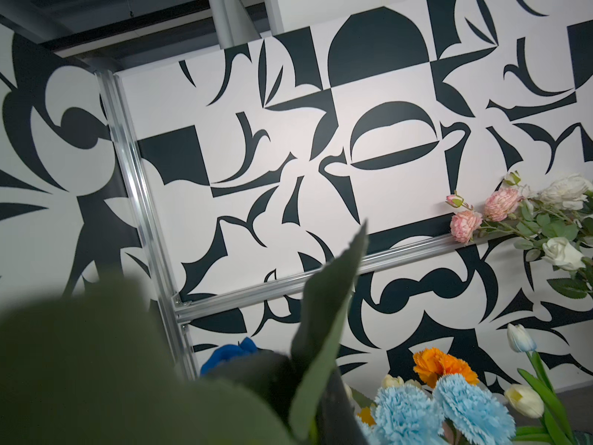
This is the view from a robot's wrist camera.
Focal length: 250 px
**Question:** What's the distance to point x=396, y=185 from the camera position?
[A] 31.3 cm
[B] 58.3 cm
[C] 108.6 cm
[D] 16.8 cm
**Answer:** B

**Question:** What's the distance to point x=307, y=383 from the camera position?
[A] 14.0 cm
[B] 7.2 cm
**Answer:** B

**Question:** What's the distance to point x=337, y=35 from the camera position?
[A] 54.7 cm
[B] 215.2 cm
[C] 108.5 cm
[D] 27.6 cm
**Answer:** A

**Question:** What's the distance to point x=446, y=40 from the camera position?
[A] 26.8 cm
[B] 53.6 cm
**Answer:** B

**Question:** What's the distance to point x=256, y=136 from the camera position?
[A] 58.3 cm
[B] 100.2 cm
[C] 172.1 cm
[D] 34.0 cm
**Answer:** A

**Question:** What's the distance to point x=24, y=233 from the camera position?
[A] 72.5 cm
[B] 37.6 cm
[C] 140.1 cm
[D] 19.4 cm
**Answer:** B

